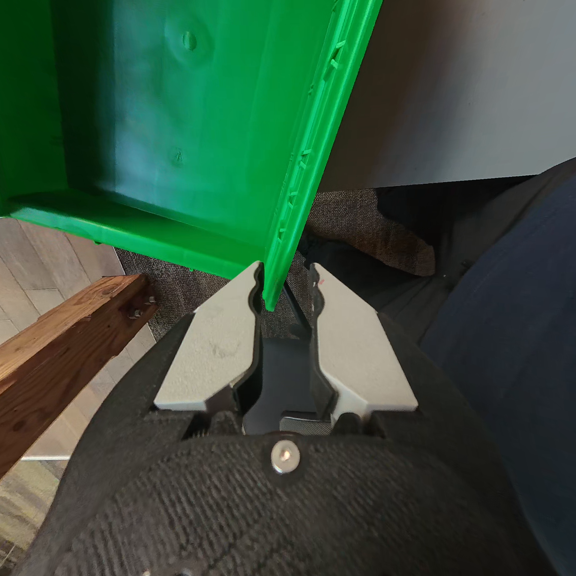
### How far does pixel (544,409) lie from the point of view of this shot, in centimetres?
13.4 cm

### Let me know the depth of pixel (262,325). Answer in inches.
45.5 in

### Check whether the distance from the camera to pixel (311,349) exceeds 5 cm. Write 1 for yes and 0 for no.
1

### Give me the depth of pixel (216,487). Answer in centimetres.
4.5 cm

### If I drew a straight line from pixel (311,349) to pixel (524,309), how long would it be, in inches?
6.8 in

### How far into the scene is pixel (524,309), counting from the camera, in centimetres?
16.3 cm

